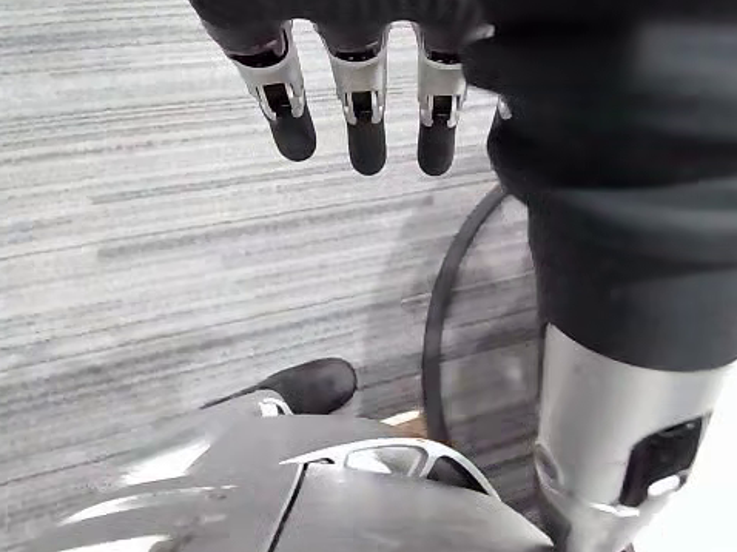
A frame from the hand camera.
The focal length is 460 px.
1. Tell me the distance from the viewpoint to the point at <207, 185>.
25.0 inches
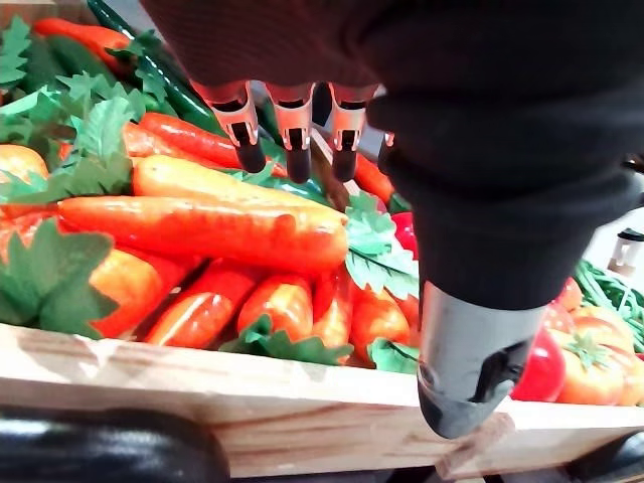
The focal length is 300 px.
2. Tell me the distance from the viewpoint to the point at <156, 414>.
3.8 inches
